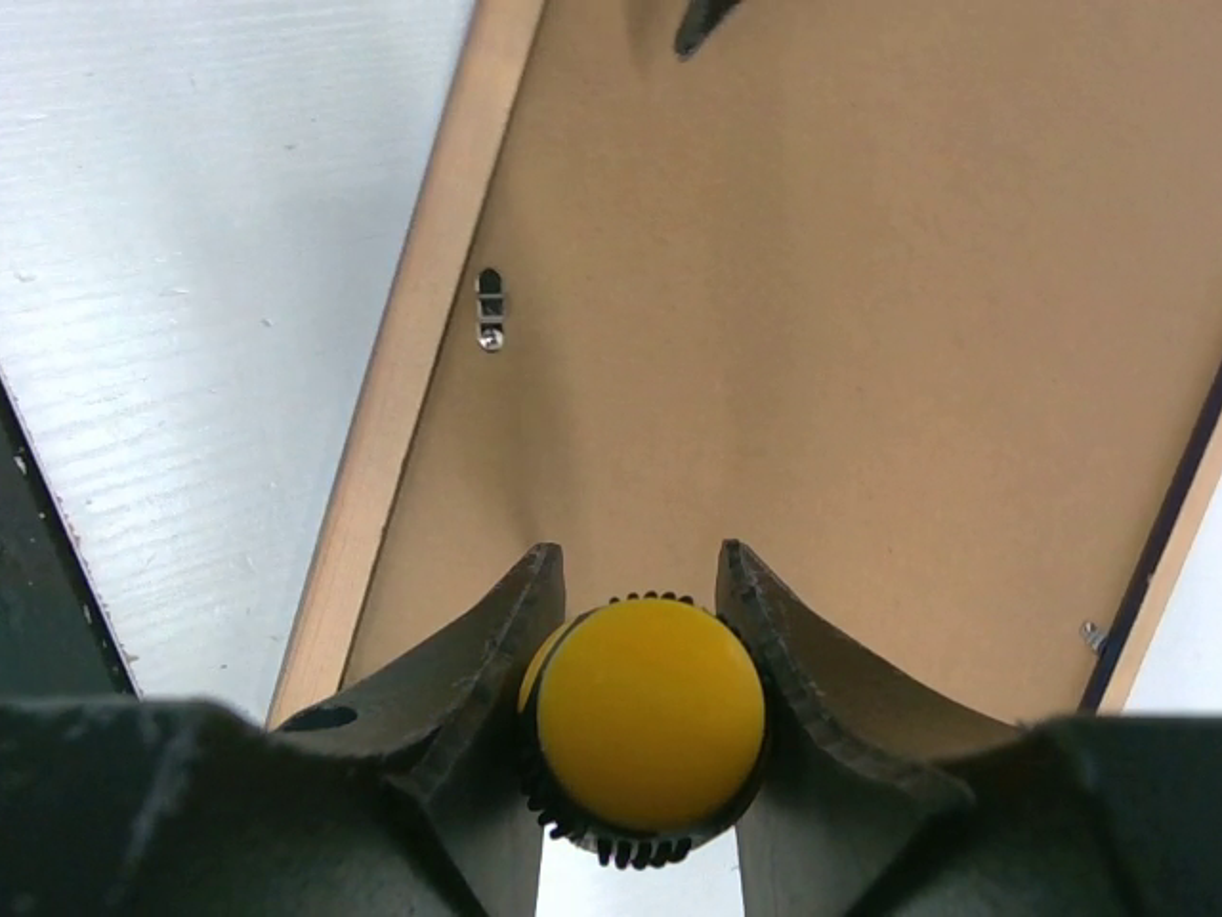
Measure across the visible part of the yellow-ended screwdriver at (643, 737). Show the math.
Physical size ≈ 3.0 cm
Edges: (640, 597), (647, 868)
Apparent size = √((647 - 640)² + (868 - 597)²) = 271 px
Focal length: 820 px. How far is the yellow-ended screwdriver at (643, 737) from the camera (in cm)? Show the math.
Distance from the camera = focal length × physical size / apparent size = 820 × 3.0 / 271 = 9.1 cm
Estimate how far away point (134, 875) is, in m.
0.030
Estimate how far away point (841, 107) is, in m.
0.263
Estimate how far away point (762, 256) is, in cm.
26.6
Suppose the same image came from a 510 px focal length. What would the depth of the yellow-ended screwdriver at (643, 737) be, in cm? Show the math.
Distance from the camera = focal length × physical size / apparent size = 510 × 3.0 / 271 = 5.6 cm
